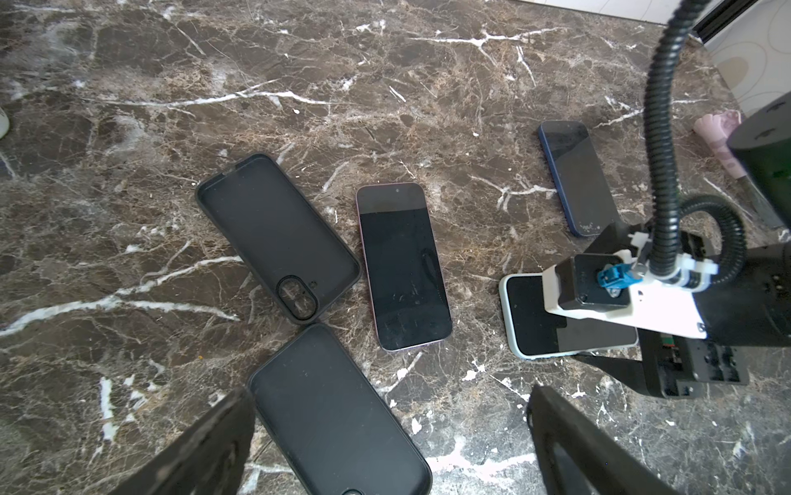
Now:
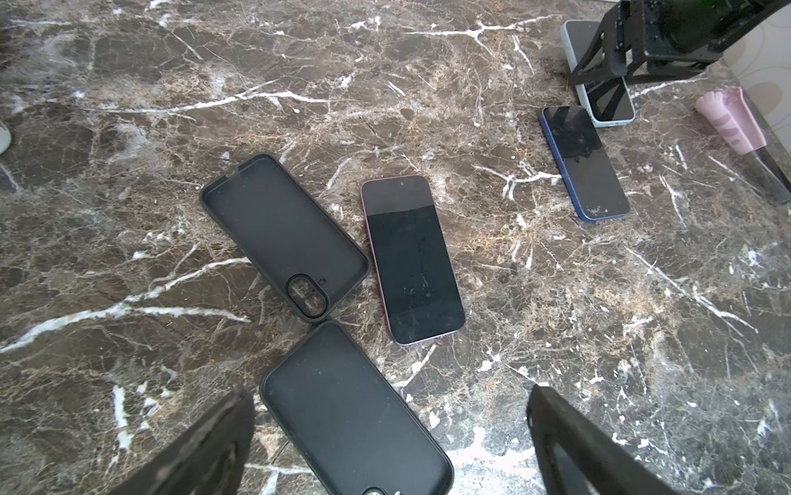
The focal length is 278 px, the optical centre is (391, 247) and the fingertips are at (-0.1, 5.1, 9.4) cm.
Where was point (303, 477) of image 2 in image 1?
[284, 476]
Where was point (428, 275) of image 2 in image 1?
[418, 283]
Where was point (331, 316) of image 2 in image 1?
[320, 319]
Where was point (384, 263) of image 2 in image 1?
[376, 268]
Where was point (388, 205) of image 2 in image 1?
[382, 211]
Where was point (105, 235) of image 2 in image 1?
[99, 227]
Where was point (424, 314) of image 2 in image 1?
[412, 322]
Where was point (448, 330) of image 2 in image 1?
[435, 338]
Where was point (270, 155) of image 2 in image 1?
[267, 155]
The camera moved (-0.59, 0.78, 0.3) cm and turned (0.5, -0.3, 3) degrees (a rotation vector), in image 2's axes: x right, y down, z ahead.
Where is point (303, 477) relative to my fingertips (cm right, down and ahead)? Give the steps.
Match in image 1: (284, 476)
Lens distortion: small
With the camera's turn undone = (284, 476) rotated by (-0.5, 0.3, -3) degrees = (297, 485)
Shift in y = 485 - 477 = 8 px, too small to triangulate
Estimated depth: about 19.7 cm
Right of the camera: about -6.3 cm
Down from the camera: about 15.2 cm
Offset = (right, down, depth) - fingertips = (-6.3, 15.2, 19.7) - (-0.1, 5.1, 9.4) = (-6.2, 10.1, 10.3) cm
Is that point where the fingertips would close? no
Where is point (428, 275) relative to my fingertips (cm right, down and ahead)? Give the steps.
Match in image 1: (418, 283)
Lens distortion: small
With the camera's turn undone = (418, 283) rotated by (-0.5, 0.3, -3) degrees = (421, 284)
Shift in y = 284 - 275 = 9 px, too small to triangulate
Estimated depth: about 25.3 cm
Right of the camera: about 3.3 cm
Down from the camera: about 2.4 cm
Offset = (right, down, depth) - fingertips = (3.3, 2.4, 25.3) - (-0.1, 5.1, 9.4) = (3.4, -2.7, 15.9) cm
Is that point where the fingertips would close? no
